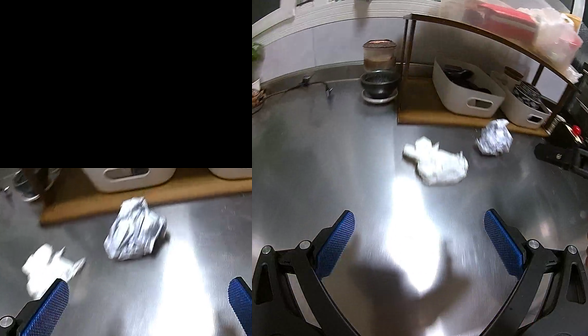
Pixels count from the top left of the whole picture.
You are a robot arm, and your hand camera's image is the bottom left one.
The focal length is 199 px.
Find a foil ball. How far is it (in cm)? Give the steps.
Position in the image: (136, 231)
Opposite edges: (109, 259), (152, 210)
Apparent size = √((152 - 109)² + (259 - 210)²) = 65 px
True size ≈ 7.1 cm
Distance from the camera = focal length × true size / apparent size = 199 × 7.1 / 65 = 21.7 cm
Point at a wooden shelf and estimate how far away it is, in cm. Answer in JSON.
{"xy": [179, 192], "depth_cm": 26.3}
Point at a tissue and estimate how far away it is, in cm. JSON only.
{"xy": [49, 266], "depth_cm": 21.9}
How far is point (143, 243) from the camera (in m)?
0.20
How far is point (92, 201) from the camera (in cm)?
28.8
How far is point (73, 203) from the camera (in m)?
0.30
